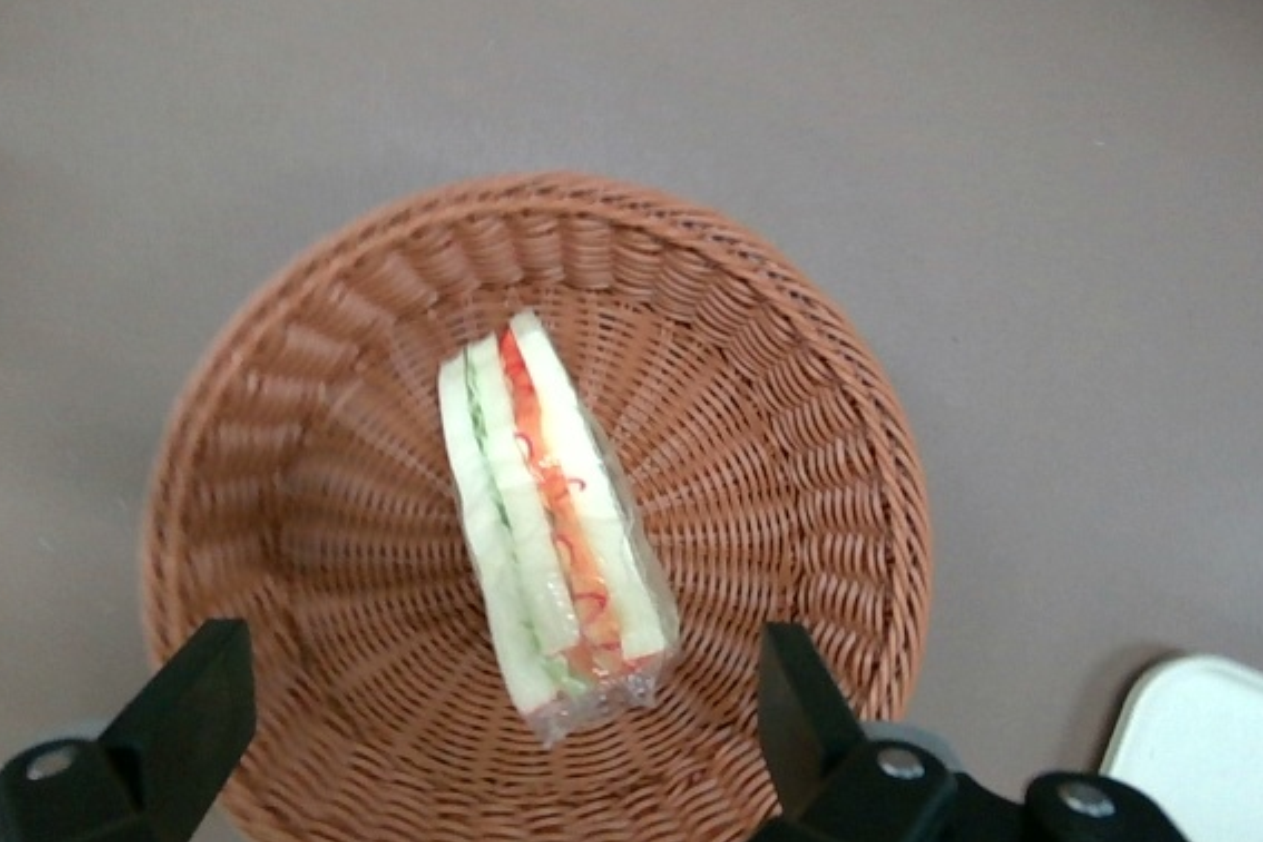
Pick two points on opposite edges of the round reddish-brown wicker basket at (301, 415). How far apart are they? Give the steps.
Actual span ~ 29.0 cm
Edges: (145, 529), (927, 529)
Span in the image = 927 - 145 = 782 px
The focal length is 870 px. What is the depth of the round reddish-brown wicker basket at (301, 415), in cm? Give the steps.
Distance from the camera = focal length * actual span / span in the image = 870 * 29.0 / 782 = 32.3 cm
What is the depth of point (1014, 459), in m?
0.388
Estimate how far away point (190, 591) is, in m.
0.323
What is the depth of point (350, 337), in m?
0.346
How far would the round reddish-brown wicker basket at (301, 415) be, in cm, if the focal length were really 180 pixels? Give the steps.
Distance from the camera = focal length * actual span / span in the image = 180 * 29.0 / 782 = 6.7 cm
